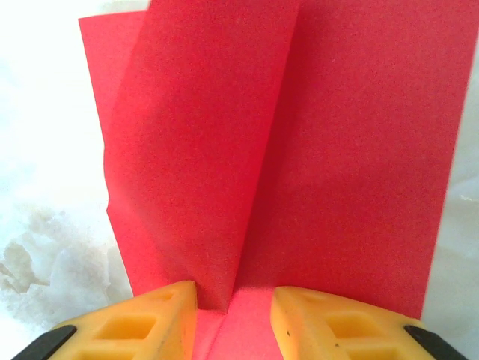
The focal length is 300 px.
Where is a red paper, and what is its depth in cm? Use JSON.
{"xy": [346, 199], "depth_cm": 7.1}
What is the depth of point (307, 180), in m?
0.07
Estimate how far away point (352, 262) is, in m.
0.07
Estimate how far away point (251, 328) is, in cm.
9.6
